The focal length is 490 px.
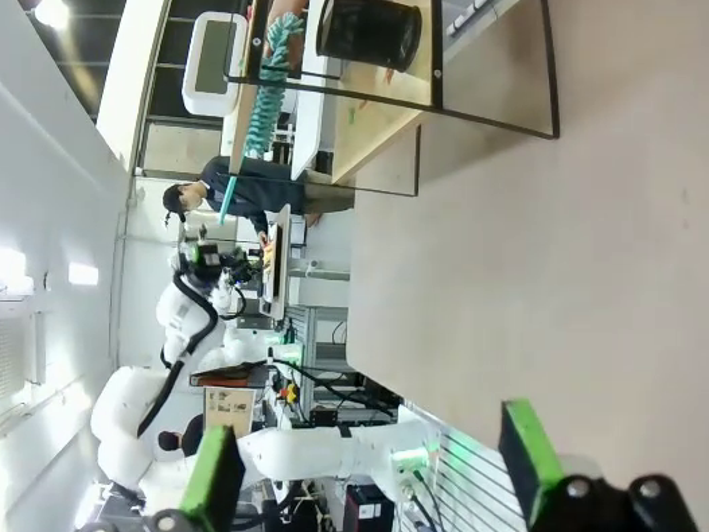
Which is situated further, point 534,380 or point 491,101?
point 491,101

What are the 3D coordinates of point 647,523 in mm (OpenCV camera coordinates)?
(60, 52, 76)

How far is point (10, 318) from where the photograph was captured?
8.406 feet

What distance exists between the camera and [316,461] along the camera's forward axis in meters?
0.942

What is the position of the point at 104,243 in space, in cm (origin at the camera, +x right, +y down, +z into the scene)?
(-266.3, -25.1, 468.1)

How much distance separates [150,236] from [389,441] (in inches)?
193.71

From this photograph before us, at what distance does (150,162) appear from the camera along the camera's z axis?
515.9cm

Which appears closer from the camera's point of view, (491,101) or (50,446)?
(491,101)

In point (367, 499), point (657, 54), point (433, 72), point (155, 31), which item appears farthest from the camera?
point (155, 31)

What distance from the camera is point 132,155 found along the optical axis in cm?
498.2

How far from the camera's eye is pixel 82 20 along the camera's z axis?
4440 mm

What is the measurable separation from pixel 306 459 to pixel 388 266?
1.423ft

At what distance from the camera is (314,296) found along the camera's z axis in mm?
3139

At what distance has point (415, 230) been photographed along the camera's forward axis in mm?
875

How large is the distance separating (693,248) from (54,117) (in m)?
3.815

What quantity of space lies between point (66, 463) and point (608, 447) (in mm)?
4408

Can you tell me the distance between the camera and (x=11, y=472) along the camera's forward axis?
7.722 ft

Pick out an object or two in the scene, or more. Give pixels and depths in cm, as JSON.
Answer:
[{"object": "shelf", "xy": [386, 76], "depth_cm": 57.0}]
